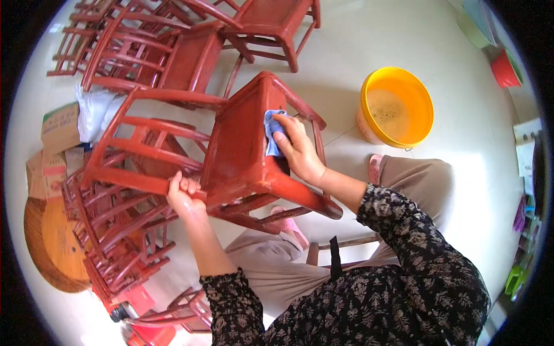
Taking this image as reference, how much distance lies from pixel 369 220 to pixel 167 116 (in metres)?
1.229

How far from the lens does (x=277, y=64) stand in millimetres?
816

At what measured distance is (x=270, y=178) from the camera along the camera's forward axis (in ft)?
0.935

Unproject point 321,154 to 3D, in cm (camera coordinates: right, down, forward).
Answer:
(13.5, -5.9, 51.1)

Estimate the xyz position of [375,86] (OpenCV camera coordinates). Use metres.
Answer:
(0.406, -0.358, 0.575)

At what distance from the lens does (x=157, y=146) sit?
420 mm

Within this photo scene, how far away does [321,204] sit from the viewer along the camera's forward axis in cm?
38.3

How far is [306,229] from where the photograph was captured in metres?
0.787

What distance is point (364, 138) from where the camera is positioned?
662 mm

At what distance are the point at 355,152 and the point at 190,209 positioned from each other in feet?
2.238

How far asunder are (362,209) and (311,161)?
132mm

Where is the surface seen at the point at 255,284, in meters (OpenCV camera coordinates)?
(-0.047, 0.257, 0.357)

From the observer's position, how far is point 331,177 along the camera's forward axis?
0.311 metres

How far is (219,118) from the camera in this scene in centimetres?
53.0

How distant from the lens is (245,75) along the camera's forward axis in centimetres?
77.0
